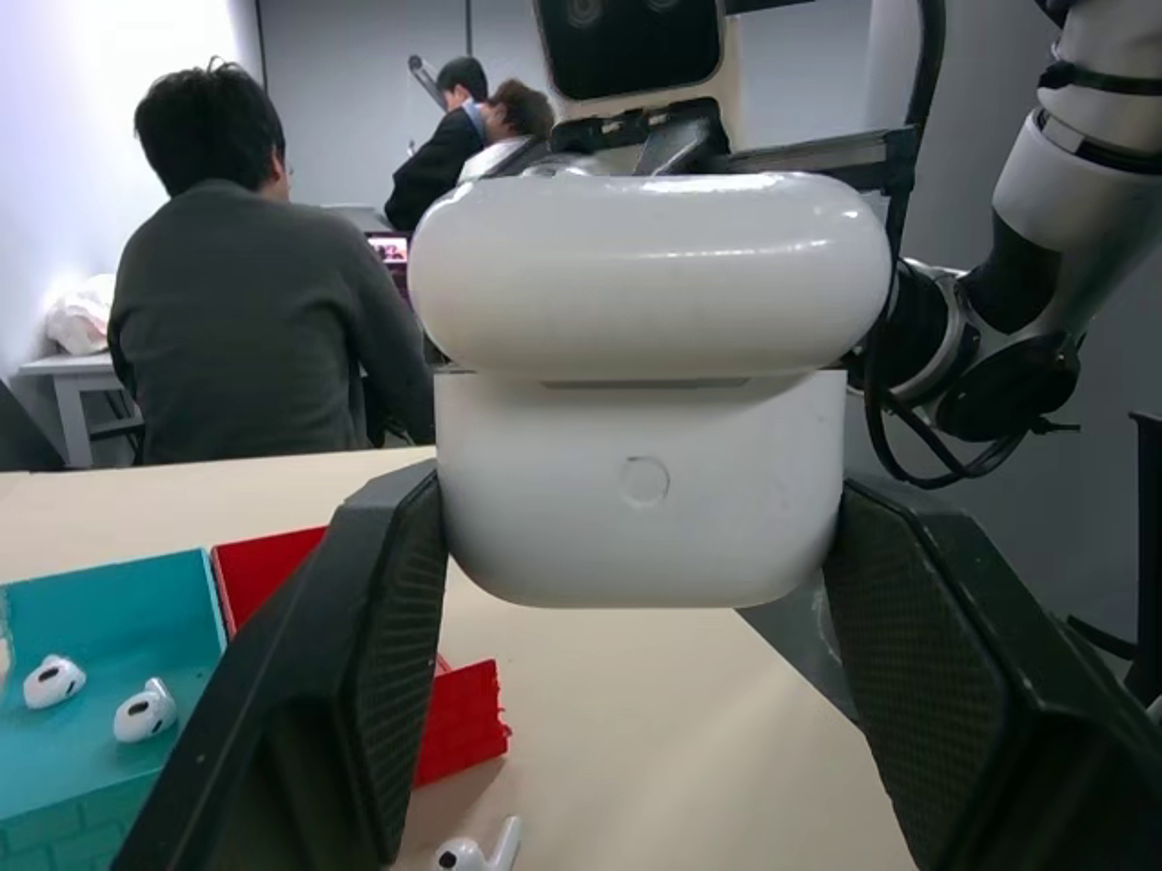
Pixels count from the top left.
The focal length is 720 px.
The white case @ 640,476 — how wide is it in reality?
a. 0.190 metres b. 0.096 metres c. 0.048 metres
c. 0.048 metres
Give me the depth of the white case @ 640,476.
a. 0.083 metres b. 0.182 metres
a. 0.083 metres
